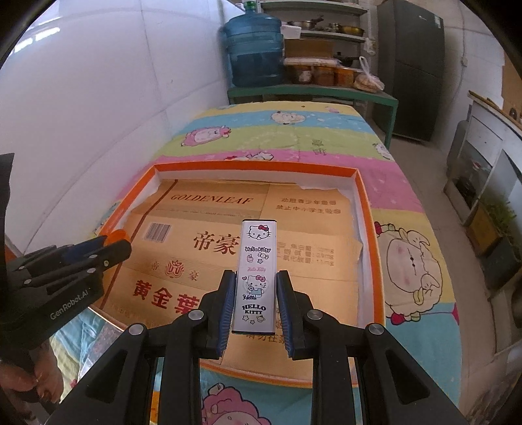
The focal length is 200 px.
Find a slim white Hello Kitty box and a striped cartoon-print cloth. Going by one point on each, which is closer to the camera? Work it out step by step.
Slim white Hello Kitty box: pixel (257, 274), depth ≈ 12.0 cm
Striped cartoon-print cloth: pixel (293, 130), depth ≈ 38.8 cm
Comparison: 12.0 < 38.8
Closer to the camera: slim white Hello Kitty box
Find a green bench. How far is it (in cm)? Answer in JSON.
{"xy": [313, 89], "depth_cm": 71.7}
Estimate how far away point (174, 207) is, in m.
0.245
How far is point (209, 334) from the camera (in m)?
0.070
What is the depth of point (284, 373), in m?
0.118
